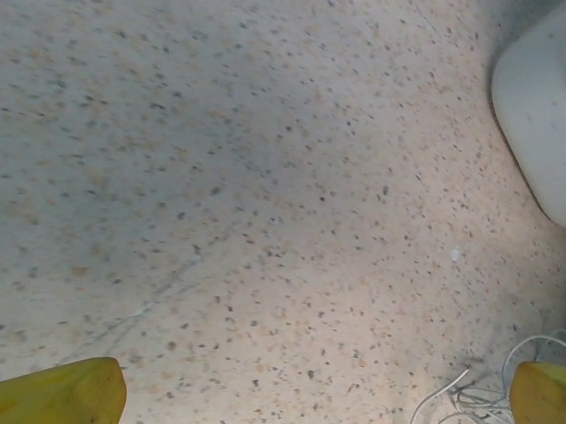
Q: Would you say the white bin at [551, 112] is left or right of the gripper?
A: Right.
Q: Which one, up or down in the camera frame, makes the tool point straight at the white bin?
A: Up.
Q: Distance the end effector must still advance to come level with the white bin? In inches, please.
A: 6.7 inches.
